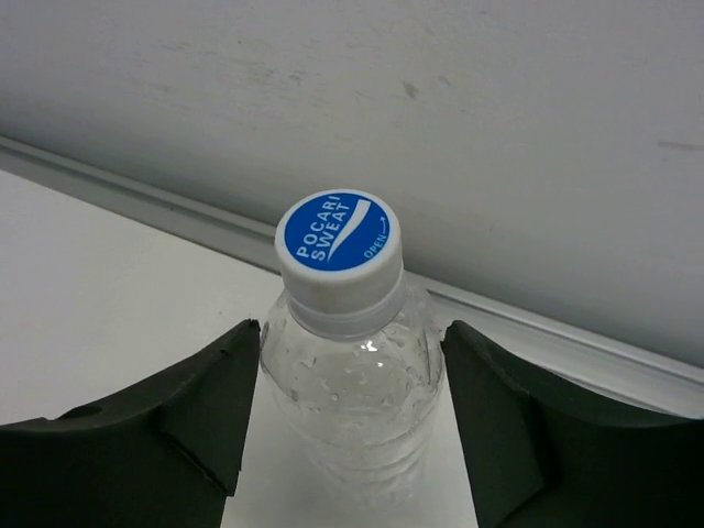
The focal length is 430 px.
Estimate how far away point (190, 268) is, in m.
0.349
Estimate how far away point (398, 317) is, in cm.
13.1
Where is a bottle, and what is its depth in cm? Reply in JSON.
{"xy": [353, 365], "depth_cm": 13.3}
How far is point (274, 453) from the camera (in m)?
0.271
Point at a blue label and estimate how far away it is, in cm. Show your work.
Location: (336, 231)
Edge pixels: (285, 231), (388, 231)
Size in pixels = 388 - 285 = 103 px
Actual size ~ 2.7 cm
Distance = focal length * actual size / size in pixels = 430 * 2.7 / 103 = 11.3 cm
